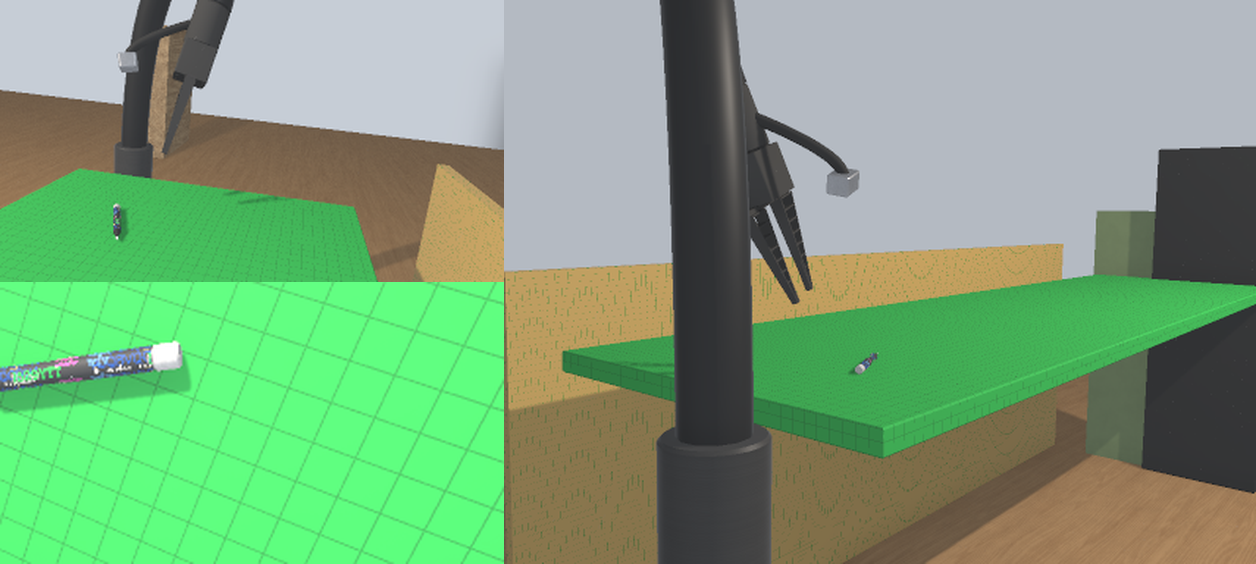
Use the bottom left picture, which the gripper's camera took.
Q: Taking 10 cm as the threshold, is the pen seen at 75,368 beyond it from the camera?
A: Yes
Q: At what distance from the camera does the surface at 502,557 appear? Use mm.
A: Around 221 mm
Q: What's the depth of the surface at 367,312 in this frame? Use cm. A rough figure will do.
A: Around 22 cm
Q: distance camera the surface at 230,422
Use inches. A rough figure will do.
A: Around 9 in
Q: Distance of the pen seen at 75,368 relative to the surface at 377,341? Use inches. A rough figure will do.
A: Around 5 in
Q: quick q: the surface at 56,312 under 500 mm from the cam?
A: Yes
